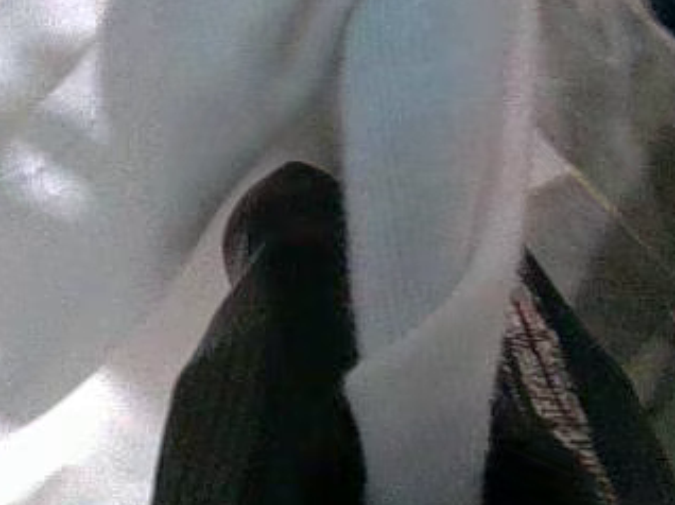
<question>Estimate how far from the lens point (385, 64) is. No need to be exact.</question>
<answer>approximately 6 centimeters</answer>
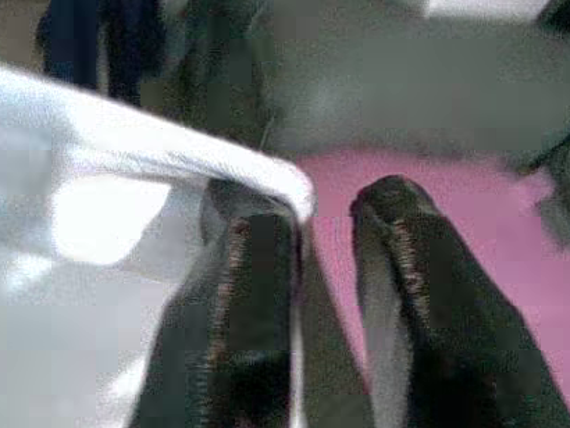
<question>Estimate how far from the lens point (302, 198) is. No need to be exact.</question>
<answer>approximately 9 centimeters</answer>
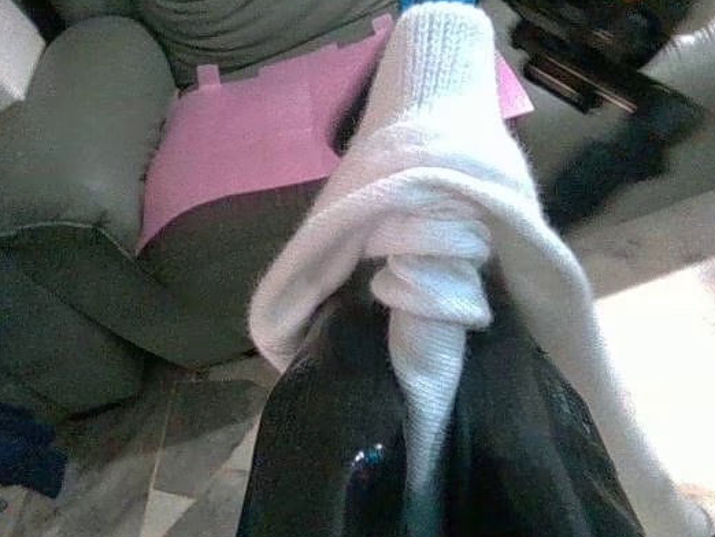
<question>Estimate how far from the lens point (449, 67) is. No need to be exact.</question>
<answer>approximately 7 centimeters</answer>
